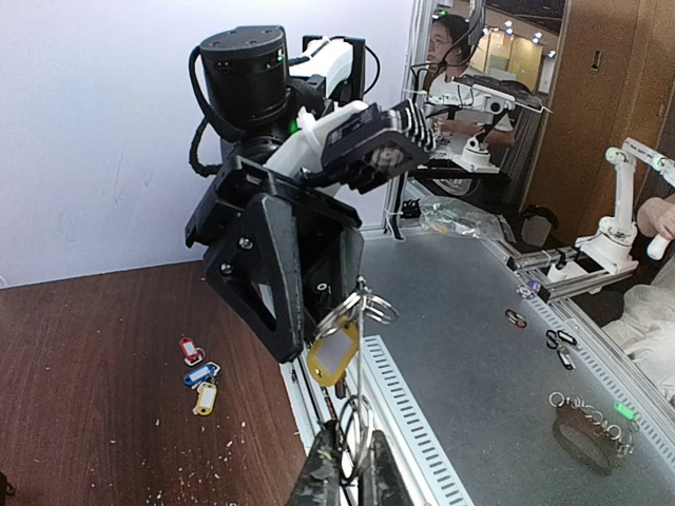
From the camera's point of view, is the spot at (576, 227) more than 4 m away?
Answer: no
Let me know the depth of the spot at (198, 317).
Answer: 55.3 cm
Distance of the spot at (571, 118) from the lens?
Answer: 224.0 cm
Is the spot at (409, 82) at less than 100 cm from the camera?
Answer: yes
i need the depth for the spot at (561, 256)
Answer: 78.0 cm
